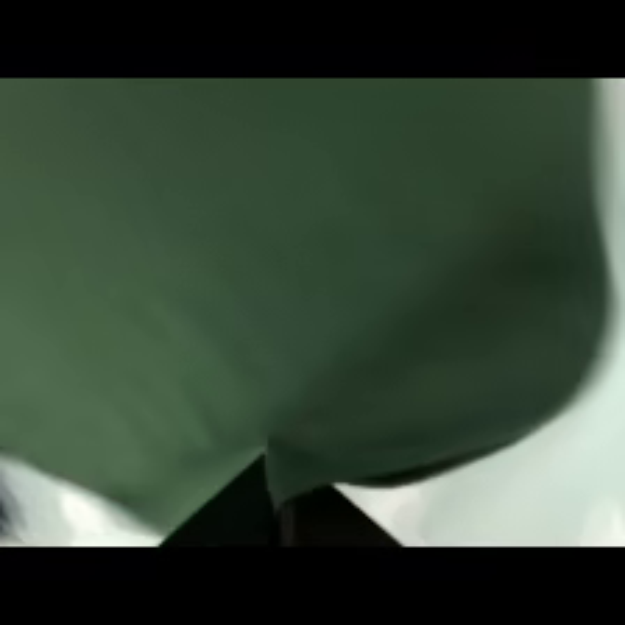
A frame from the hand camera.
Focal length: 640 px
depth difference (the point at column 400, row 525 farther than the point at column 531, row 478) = 4 centimeters.
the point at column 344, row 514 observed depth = 15 centimeters.
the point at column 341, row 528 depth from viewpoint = 14 centimeters.
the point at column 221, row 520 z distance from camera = 14 centimeters.
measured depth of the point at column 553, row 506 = 19 centimeters.
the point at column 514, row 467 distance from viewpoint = 19 centimeters.
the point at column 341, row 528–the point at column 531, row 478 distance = 8 centimeters.
